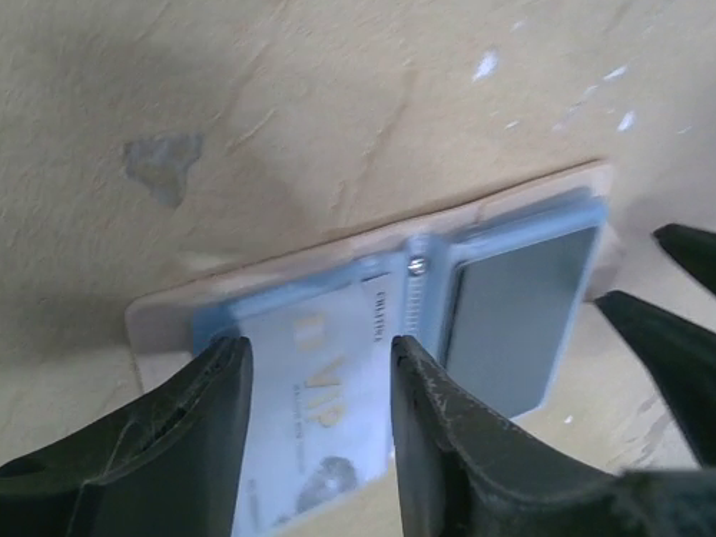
**Question:** Which is closer to the camera if you compare pixel (427, 0) and pixel (282, 312)?
**Answer:** Pixel (427, 0)

**Question:** Which is closer to the camera if you compare pixel (188, 342) and pixel (125, 59)?
**Answer:** Pixel (125, 59)

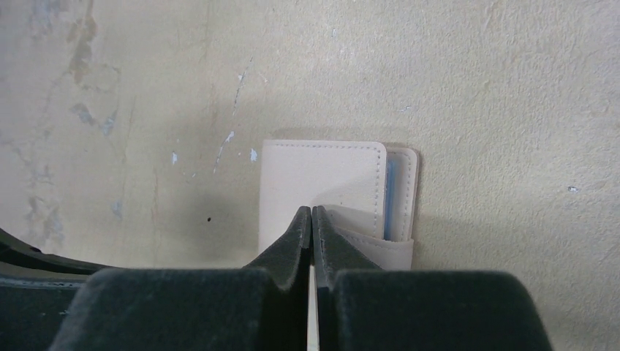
**Question:** Which is closer to the camera if you compare pixel (278, 151) and pixel (580, 82)?
**Answer:** Pixel (580, 82)

**Question:** Which is closer to the camera if you compare pixel (217, 58) and pixel (525, 254)?
**Answer:** Pixel (525, 254)

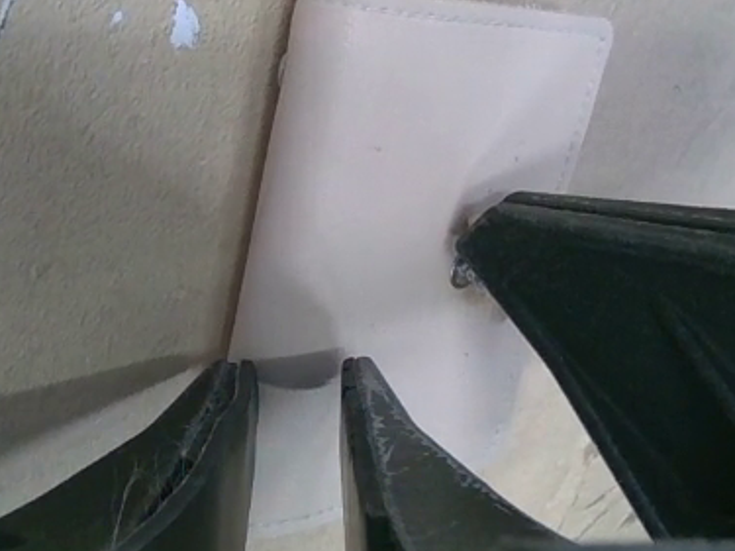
**Question:** Which is closer to the camera if you compare pixel (159, 546) and pixel (710, 265)?
**Answer:** Pixel (159, 546)

**Question:** Which is closer to the camera if you compare pixel (18, 22) and pixel (324, 224)?
**Answer:** Pixel (18, 22)

